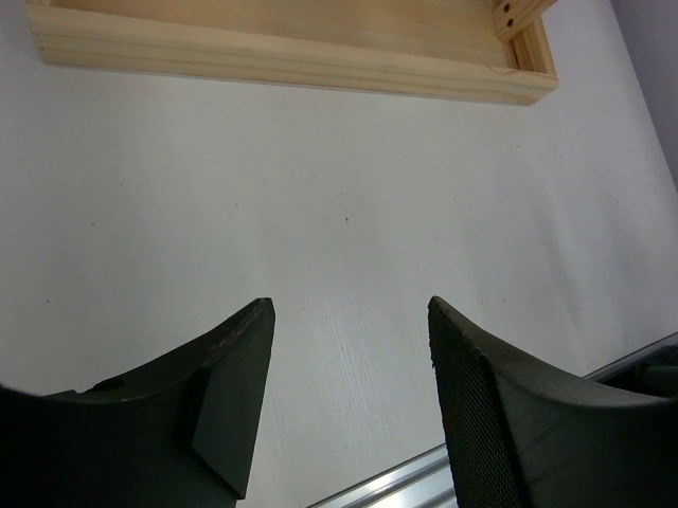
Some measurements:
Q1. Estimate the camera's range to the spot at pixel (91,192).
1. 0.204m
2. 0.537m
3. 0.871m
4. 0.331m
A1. 4

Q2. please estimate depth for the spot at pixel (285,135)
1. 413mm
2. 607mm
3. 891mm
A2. 1

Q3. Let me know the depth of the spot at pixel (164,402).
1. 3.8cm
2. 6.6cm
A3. 2

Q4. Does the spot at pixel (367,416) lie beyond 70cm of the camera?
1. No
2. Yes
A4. 1

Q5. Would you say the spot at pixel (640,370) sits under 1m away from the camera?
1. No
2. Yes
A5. 2

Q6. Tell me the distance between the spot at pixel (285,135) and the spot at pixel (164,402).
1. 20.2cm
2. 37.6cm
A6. 2

